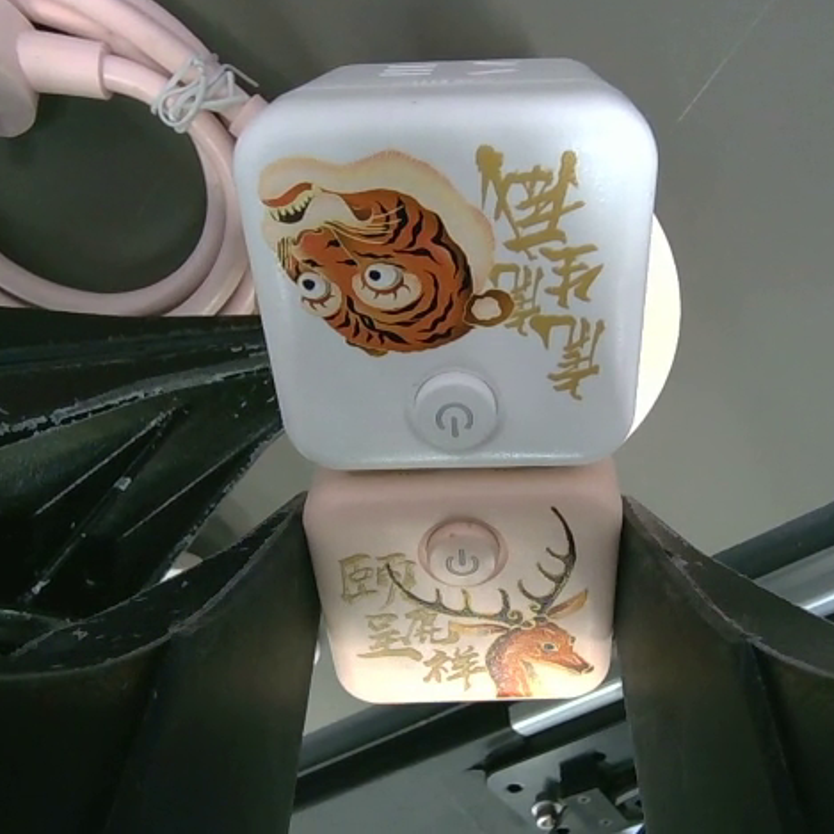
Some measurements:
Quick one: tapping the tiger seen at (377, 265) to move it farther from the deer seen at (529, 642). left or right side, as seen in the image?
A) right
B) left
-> A
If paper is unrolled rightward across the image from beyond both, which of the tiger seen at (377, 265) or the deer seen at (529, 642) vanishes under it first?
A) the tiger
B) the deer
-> A
